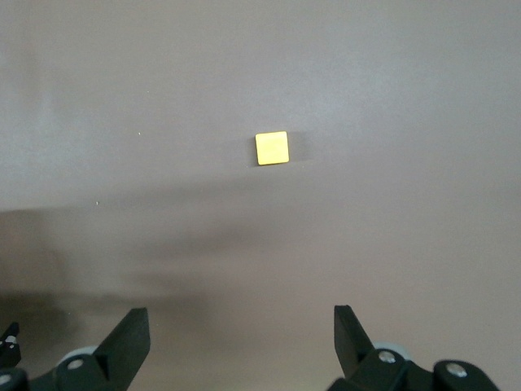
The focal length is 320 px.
**How far forward of the tool tip is the yellow block, along the tool axis, in millimetres?**
The yellow block lies ahead of the gripper tips, along the gripper axis, by 366 millimeters.

**what sideways move puts the gripper in line with the yellow block, in millimetres?**
The lateral move that lines the hand up with the yellow block is 30 millimeters right.

**Before grasping, in my camera's picture, do I need to go up or down to point straight at the yellow block?**
To point straight at the yellow block, the robot's hand shifts in its camera picture up.

